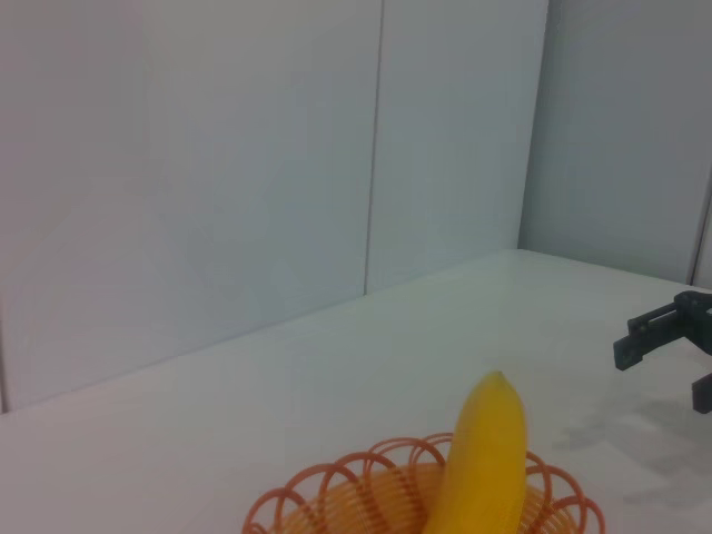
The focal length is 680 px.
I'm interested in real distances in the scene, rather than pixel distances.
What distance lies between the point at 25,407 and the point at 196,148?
8.84 inches

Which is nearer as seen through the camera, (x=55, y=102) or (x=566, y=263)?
(x=55, y=102)

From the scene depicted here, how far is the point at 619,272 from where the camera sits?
2.959ft

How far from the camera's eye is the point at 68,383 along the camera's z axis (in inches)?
19.65

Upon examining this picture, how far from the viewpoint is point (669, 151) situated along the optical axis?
2.844 ft

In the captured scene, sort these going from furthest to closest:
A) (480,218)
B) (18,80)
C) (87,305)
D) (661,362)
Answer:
(480,218) > (661,362) > (87,305) > (18,80)

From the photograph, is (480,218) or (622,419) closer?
(622,419)

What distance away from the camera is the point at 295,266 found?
2.123 ft

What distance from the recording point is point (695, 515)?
397 mm

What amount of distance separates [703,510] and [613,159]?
1.986 feet

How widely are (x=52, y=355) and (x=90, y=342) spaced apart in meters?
0.03

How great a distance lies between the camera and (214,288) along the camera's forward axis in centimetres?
57.7

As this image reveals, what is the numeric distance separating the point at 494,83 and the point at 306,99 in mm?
333

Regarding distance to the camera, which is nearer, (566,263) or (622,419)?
(622,419)

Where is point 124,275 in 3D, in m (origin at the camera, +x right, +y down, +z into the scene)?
(-0.167, 0.004, 0.506)

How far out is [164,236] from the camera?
1.716ft

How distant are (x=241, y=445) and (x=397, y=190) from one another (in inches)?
14.87

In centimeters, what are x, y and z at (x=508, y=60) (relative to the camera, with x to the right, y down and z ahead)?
(20.1, -26.3, 85.4)

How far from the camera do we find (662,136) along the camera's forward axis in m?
0.87

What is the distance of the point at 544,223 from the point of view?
993 mm

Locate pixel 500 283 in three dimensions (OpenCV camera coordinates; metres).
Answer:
(0.185, 0.016, 0.827)

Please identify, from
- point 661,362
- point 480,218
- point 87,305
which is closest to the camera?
point 87,305

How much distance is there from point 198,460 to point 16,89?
0.25 metres
